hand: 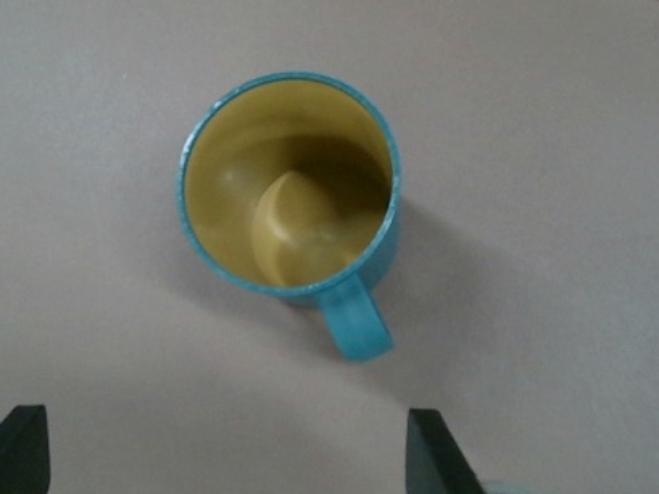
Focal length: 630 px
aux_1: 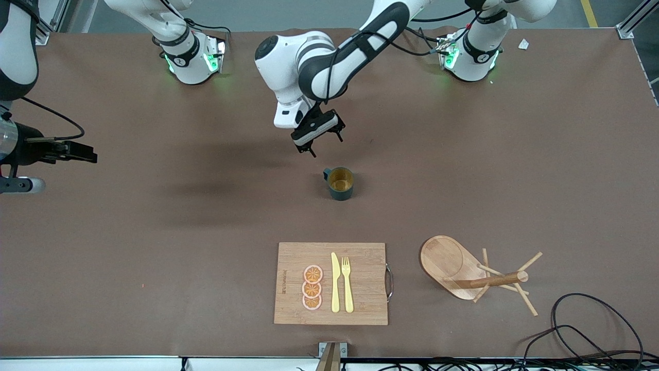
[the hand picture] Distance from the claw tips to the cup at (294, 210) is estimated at 0.17 m.
